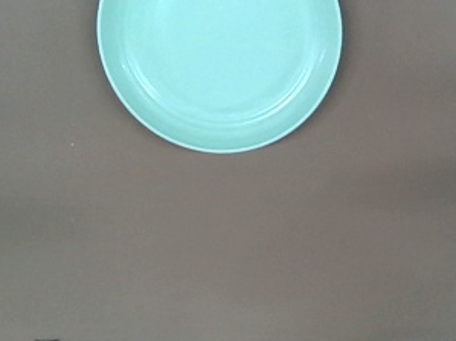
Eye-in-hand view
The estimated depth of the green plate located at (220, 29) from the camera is 20 inches.
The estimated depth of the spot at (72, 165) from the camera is 22 inches.
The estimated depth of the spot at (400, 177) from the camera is 21 inches.
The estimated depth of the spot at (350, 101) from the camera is 20 inches.
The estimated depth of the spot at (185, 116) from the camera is 20 inches.
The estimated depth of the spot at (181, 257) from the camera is 23 inches.
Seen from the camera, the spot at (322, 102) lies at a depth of 20 inches.
